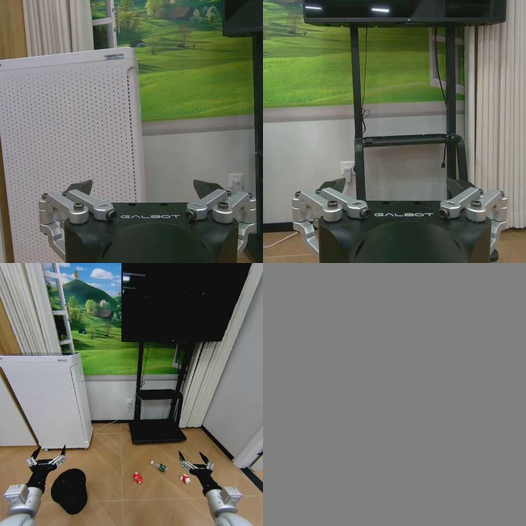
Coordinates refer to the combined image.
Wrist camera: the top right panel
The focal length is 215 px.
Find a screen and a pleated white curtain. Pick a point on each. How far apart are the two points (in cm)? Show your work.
Screen: at (405, 11), depth ≈ 101.2 cm
Pleated white curtain: at (498, 109), depth ≈ 119.1 cm
Gap in the image plane ≈ 70.0 cm
Depth gap = 119.1 − 101.2 = 17.9 cm
Total distance = √(gap in the image plane² + depth gap²) = √(70.0² + 17.9²) = 72.3 cm
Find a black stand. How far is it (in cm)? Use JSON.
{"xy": [358, 109], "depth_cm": 115.5}
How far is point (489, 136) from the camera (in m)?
1.196
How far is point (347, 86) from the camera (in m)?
1.272
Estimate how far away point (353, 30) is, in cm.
109.9
